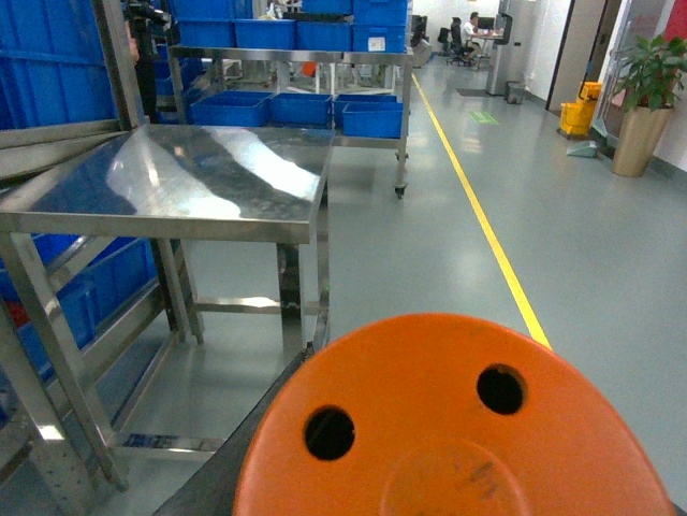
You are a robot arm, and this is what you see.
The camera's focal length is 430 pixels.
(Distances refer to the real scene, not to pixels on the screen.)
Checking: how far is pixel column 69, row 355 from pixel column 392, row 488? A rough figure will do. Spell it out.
One hundred centimetres.
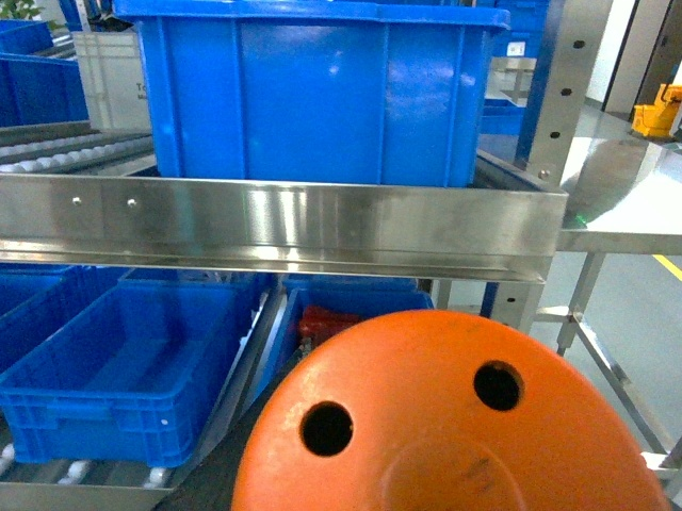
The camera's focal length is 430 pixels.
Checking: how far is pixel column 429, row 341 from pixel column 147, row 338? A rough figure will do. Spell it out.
One hundred twenty-two centimetres.
